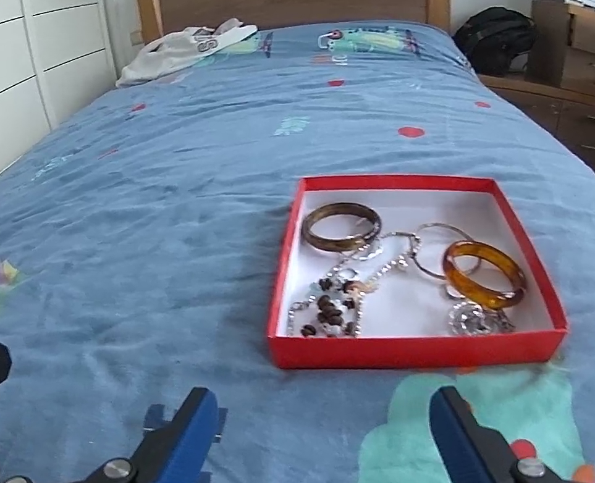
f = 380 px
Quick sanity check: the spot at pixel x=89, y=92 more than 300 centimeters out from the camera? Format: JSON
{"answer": false}
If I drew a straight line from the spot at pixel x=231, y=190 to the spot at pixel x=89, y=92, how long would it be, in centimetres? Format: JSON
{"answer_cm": 177.8}
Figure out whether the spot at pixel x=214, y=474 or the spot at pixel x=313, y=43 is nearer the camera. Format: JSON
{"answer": "spot at pixel x=214, y=474"}
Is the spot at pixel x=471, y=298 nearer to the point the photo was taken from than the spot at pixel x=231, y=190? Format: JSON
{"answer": true}
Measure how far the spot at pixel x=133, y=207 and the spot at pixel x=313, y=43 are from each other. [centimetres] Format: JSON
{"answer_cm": 116.4}
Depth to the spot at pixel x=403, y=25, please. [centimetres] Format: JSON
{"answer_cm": 135.8}
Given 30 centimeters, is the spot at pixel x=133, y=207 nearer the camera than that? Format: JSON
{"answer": false}
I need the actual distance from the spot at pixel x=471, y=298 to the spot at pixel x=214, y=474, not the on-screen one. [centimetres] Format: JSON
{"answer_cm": 21.6}
